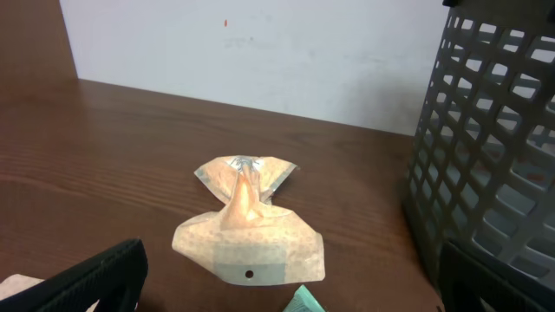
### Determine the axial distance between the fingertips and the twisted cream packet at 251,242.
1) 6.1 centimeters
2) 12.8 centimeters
2) 12.8 centimeters

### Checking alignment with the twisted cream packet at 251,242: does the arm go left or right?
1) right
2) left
2) left

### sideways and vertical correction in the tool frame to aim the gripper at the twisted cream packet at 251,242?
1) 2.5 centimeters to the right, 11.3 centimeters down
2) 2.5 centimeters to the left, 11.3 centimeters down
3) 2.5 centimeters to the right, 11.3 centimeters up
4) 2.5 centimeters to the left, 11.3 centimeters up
2) 2.5 centimeters to the left, 11.3 centimeters down

